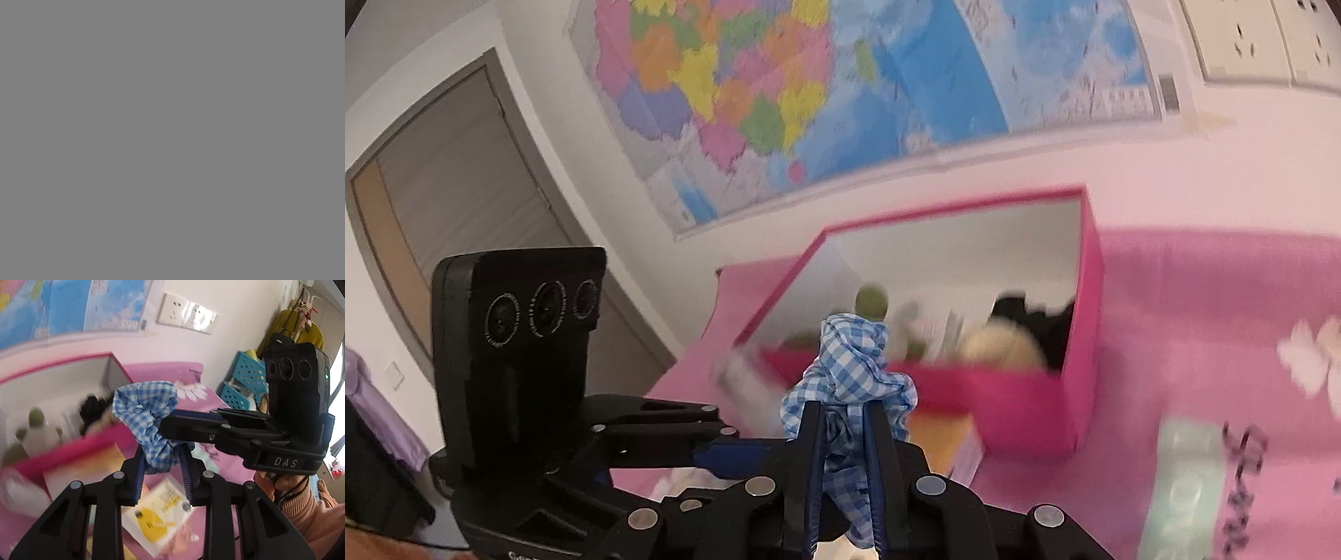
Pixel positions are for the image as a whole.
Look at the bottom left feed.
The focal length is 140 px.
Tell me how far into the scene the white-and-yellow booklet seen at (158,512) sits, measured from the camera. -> about 7.0 in
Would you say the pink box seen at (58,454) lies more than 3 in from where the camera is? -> yes
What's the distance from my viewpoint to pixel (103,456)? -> about 7.0 in
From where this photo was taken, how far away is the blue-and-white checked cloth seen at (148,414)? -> about 4.0 in
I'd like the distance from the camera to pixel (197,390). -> about 19.1 in
